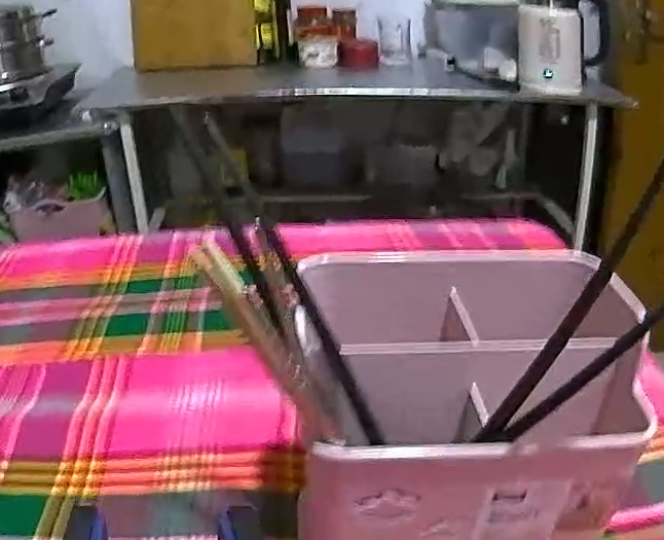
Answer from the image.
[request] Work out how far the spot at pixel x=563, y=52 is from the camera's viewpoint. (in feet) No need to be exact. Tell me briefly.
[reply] I'd say 4 ft.
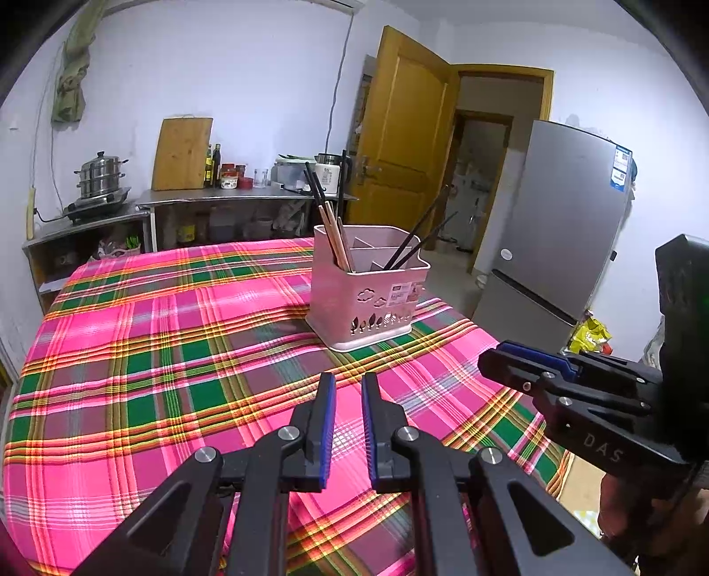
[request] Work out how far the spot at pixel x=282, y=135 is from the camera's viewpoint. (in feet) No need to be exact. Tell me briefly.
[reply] I'd say 5 ft.
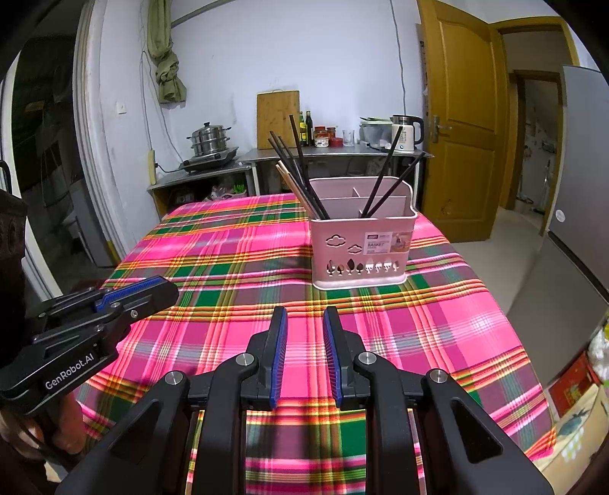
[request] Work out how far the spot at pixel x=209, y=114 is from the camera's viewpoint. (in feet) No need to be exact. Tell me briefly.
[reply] I'd say 5 ft.
